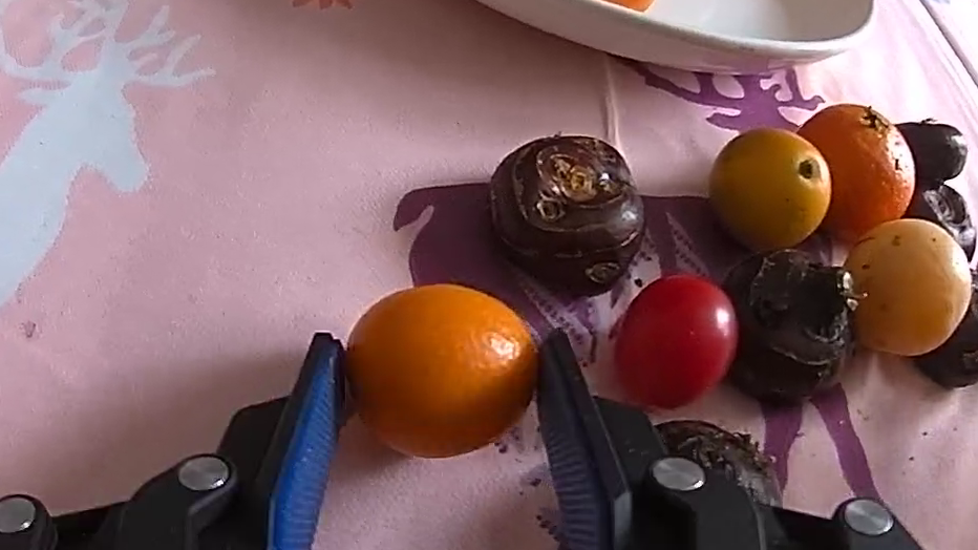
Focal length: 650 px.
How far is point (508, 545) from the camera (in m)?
0.121
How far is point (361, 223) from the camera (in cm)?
16.9
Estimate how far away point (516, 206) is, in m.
0.157
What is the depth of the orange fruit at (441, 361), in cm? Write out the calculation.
True size ≈ 3.2 cm
Edges: (441, 284), (441, 457)
Size in pixels = 457 − 284 = 173 px
Depth = focal length × true size / size in pixels = 650 × 3.2 / 173 = 12.0 cm
